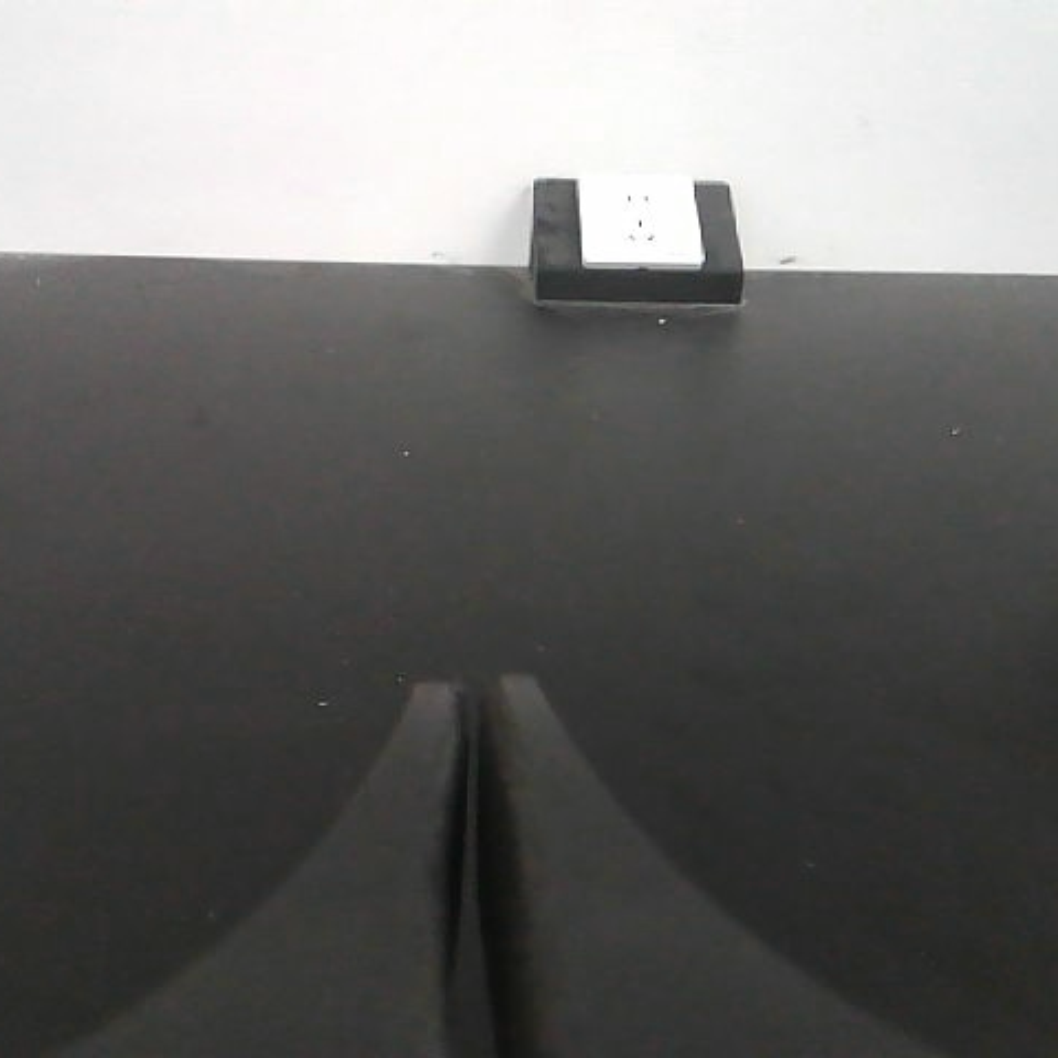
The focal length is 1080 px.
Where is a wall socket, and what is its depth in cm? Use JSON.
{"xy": [638, 219], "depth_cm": 78.3}
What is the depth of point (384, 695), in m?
0.37
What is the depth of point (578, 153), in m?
0.81
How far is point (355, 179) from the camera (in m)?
0.82
